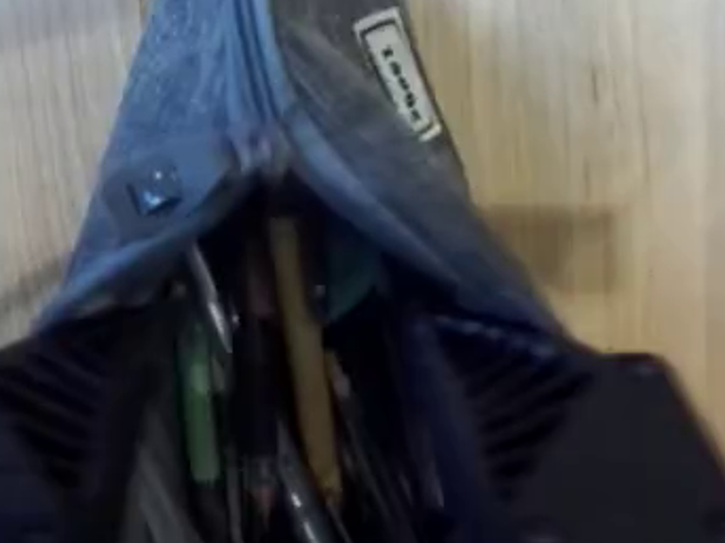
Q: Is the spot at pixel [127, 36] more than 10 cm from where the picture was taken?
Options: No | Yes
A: Yes
